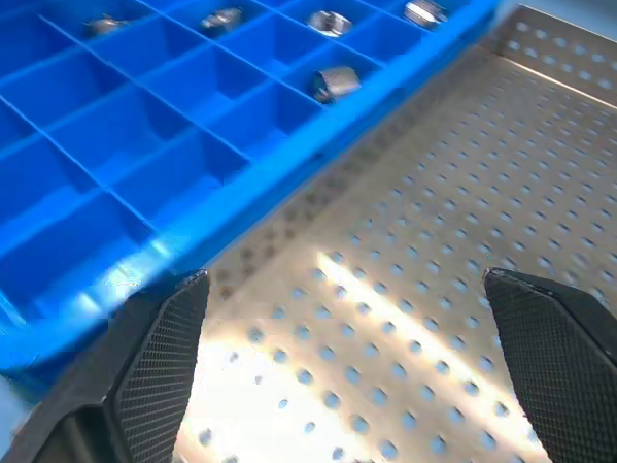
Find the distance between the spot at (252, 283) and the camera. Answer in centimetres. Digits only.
21.9

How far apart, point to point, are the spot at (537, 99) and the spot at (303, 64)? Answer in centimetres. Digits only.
21.0

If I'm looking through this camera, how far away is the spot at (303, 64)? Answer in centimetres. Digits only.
27.3

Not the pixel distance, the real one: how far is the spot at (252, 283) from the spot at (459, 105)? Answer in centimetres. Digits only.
22.9

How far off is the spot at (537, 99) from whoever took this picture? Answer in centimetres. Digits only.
34.7

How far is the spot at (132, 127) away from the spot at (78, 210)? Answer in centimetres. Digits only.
8.6

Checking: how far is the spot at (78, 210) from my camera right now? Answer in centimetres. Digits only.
19.1

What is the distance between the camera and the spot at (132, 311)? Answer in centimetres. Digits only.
7.2

